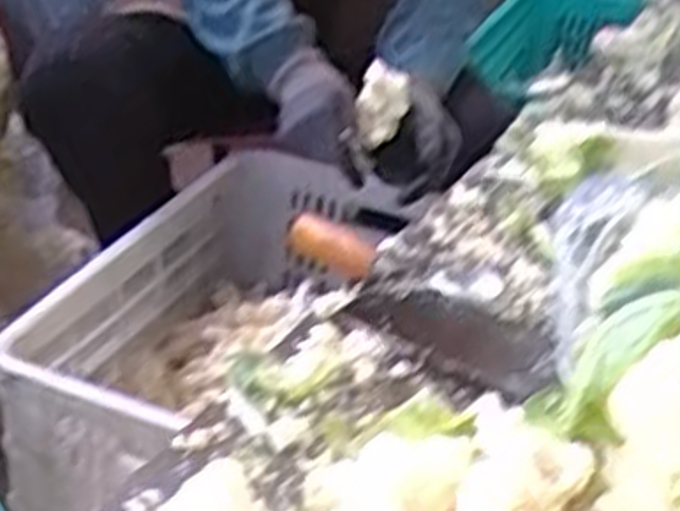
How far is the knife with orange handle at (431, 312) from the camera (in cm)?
88.6
